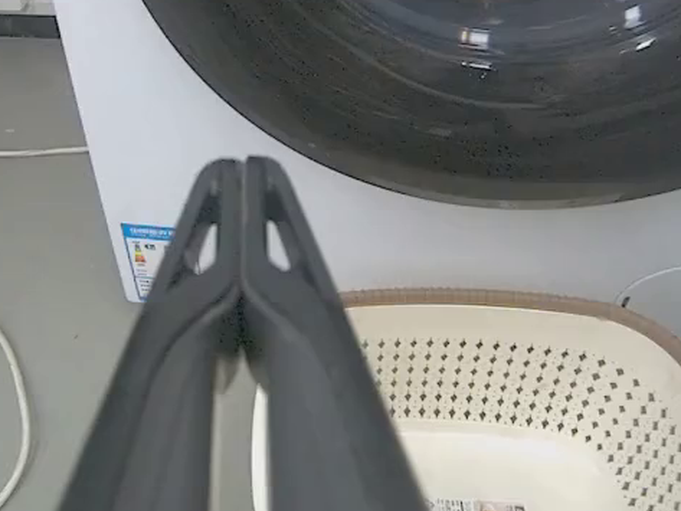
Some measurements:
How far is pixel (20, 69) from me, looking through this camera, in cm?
104.1 cm.

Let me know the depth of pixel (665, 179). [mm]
468 mm.

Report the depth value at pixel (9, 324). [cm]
71.2 cm.

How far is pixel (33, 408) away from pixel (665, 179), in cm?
55.6 cm.

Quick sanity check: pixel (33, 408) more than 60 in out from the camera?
No.

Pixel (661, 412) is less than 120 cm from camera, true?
Yes.

